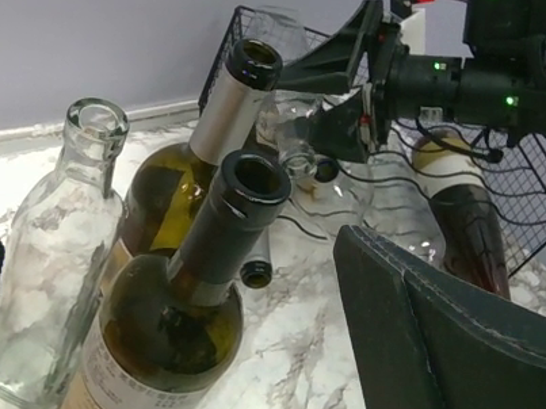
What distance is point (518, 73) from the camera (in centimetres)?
47.0

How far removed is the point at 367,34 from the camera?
1.632 feet

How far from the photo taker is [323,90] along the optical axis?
0.498 meters

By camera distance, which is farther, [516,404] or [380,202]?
[380,202]

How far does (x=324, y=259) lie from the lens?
0.651 meters

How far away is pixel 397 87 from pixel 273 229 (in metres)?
0.219

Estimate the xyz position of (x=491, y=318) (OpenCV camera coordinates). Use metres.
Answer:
(0.032, 0.017, 0.093)

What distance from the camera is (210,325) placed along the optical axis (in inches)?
11.03

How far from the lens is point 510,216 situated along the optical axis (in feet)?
2.798

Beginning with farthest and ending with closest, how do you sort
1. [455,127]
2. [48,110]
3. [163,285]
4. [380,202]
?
[455,127]
[380,202]
[48,110]
[163,285]

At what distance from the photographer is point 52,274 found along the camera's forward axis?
0.302 m

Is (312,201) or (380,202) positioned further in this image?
(380,202)

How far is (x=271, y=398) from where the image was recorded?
0.509 meters

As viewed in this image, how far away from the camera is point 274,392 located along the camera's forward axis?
0.514 meters

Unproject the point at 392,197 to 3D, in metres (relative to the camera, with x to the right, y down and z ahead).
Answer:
(0.147, -0.011, 0.768)

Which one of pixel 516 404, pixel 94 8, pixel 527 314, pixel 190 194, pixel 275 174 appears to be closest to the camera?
pixel 516 404

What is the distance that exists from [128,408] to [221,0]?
0.479m

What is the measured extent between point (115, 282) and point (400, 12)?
0.408 meters

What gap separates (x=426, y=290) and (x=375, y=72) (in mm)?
420

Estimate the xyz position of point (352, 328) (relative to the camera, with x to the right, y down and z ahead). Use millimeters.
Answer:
(18, 29, 144)

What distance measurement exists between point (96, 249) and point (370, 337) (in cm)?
21.1

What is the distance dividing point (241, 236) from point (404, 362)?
13.1 centimetres

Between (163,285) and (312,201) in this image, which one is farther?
(312,201)
